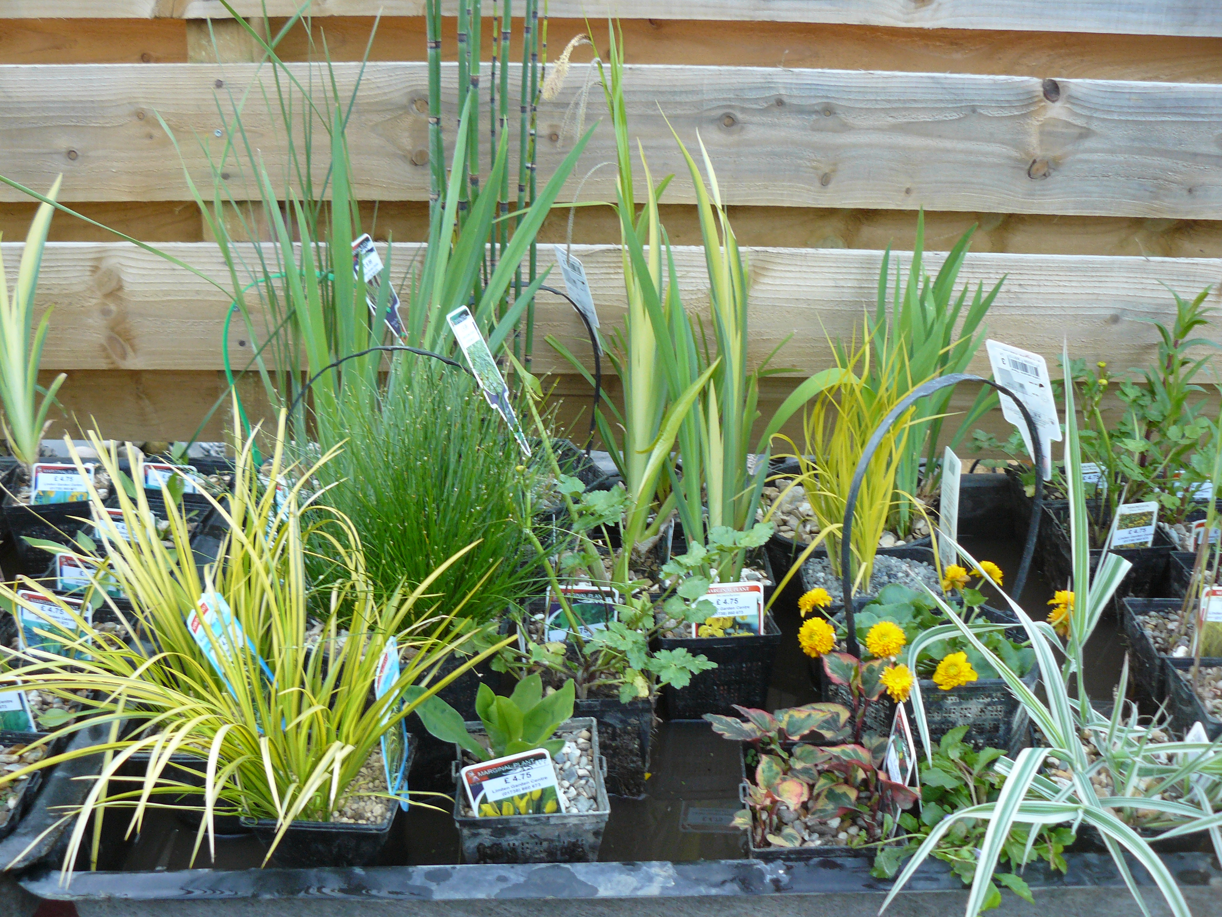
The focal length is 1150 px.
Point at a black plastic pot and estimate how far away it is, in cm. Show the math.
Pixel: (326, 837)
Endpoints: (264, 846), (394, 820)
Size in pixels = √((394 − 264)² + (846 − 820)²) = 133 px
Physical size ≈ 9.2 cm
Distance = focal length × physical size ÷ size in pixels = 1150 × 9.2 ÷ 133 = 79.5 cm
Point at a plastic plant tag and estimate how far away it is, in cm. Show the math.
Pixel: (397, 731)
Endpoints: (386, 641), (401, 808)
Size in pixels = √((401 − 386)² + (808 − 641)²) = 168 px
Physical size ≈ 12.2 cm
Distance = focal length × physical size ÷ size in pixels = 1150 × 12.2 ÷ 168 = 83.5 cm
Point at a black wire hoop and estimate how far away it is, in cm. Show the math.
Pixel: (875, 446)
Endpoints: (841, 593), (1017, 397)
Size in pixels = √((1017 − 841)² + (593 − 397)²) = 263 px
Physical size ≈ 18.8 cm
Distance = focal length × physical size ÷ size in pixels = 1150 × 18.8 ÷ 263 = 82.2 cm
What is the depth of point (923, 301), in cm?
116.5
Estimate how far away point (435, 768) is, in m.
0.931
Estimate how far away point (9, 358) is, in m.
1.141
